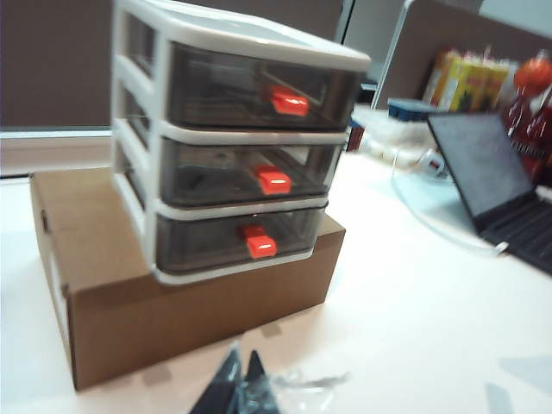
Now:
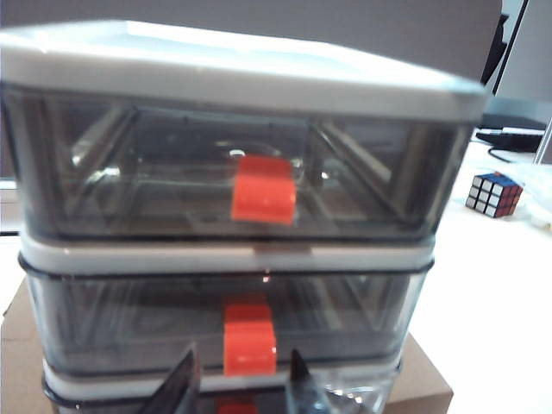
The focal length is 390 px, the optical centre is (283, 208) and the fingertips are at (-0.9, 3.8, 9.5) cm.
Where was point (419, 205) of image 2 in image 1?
[339, 114]
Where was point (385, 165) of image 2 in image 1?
[315, 98]
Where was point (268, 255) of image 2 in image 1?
[282, 136]
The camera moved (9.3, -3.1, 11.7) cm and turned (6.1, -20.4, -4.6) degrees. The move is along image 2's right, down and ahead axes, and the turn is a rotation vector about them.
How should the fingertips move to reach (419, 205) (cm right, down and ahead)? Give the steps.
Match in image 1: (339, 114)
Lens distortion: small
Without the rotation = (339, 114) rotated by (-6.1, 20.4, 4.6) degrees = (499, 159)
Disparity in x = 499 - 419 = 80 px
Pixels from centre = 499 - 283 = 216 px
Depth = (focal length * move right - pixels from centre * move ahead) / disparity = (390 * 9.3 - 216 * 11.7) / 80 = (3627 - 2527.2) / 80 = 1099.8 / 80 = 13.7 cm
Right of the camera = (x - centre x) * depth / focal length = (419 - 283) * 13.7 / 390 = 4.8 cm
Down from the camera = (y - centre y) * depth / focal length = (205 - 208) * 13.7 / 390 = -0.1 cm
From the fingertips = (right, down, depth) - fingertips = (4.8, -0.1, 13.7) - (-0.9, 3.8, 9.5) = (5.7, -3.9, 4.2) cm
If I closed now, would that point be between the fingertips? no
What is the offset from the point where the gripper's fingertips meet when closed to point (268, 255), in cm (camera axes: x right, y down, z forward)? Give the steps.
Match in image 1: (282, 136)
Lens distortion: small
Without the rotation = (282, 136) rotated by (-6.1, 20.4, 4.6) degrees = (430, 181)
Disparity in x = 430 - 268 = 162 px
Pixels from centre = 430 - 283 = 147 px
Depth = (focal length * move right - pixels from centre * move ahead) / disparity = (390 * 9.3 - 147 * 11.7) / 162 = (3627 - 1719.9) / 162 = 1907.1 / 162 = 11.8 cm
Right of the camera = (x - centre x) * depth / focal length = (268 - 283) * 11.8 / 390 = -0.5 cm
Down from the camera = (y - centre y) * depth / focal length = (255 - 208) * 11.8 / 390 = 1.4 cm
From the fingertips = (right, down, depth) - fingertips = (-0.5, 1.4, 11.8) - (-0.9, 3.8, 9.5) = (0.4, -2.4, 2.3) cm
If I closed now, would that point be between the fingertips? no
